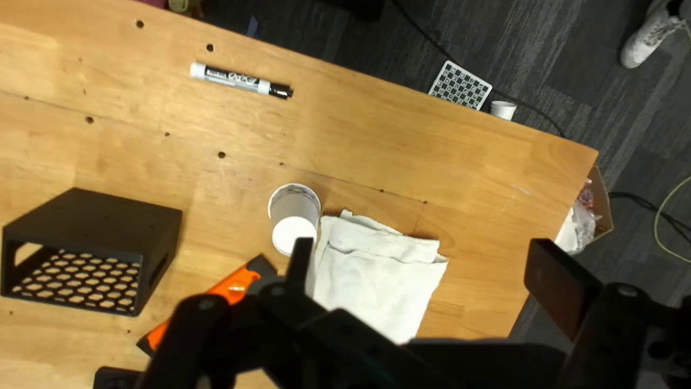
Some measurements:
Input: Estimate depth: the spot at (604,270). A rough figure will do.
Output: about 6 feet
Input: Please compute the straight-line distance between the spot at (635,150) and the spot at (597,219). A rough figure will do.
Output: about 2 feet
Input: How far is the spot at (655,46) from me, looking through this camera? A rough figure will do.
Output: about 5 feet
